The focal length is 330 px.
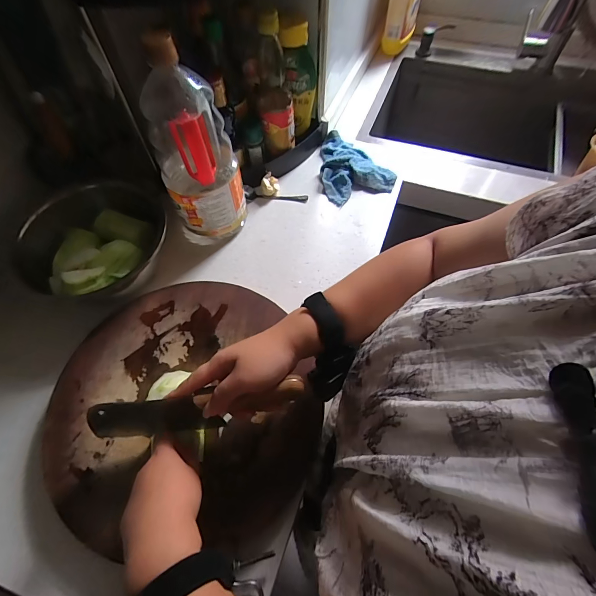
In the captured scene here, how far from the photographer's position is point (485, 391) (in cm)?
19.2

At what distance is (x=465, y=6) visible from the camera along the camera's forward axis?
32.53 inches

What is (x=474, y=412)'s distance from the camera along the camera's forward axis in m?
0.187

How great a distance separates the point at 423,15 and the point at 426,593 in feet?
3.651

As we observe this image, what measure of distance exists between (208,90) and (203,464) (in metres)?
0.461

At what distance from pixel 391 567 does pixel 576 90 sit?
1.117 metres

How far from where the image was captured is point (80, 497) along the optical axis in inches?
14.39

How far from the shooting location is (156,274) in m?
0.559

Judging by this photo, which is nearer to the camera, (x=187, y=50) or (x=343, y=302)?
(x=343, y=302)

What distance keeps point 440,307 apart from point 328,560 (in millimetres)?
202

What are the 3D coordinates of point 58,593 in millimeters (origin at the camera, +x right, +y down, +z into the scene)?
(-262, 322, 357)

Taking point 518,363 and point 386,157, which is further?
point 386,157

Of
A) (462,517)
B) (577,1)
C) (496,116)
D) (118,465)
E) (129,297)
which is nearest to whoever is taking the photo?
(462,517)

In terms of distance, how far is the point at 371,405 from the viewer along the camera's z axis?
27.1 centimetres

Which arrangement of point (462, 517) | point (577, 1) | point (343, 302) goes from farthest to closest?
point (577, 1), point (343, 302), point (462, 517)

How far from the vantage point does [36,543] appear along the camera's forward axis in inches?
14.90

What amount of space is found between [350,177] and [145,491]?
0.589 meters

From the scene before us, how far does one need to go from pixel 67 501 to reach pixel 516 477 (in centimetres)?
43.7

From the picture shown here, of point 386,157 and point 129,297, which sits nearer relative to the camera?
point 129,297

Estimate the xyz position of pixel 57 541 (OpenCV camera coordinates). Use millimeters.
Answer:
(-280, 283, 380)

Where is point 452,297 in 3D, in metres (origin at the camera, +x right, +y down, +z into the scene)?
(0.118, -0.001, 0.258)

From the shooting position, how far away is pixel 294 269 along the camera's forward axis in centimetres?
56.1

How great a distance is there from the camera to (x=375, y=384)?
27.8cm
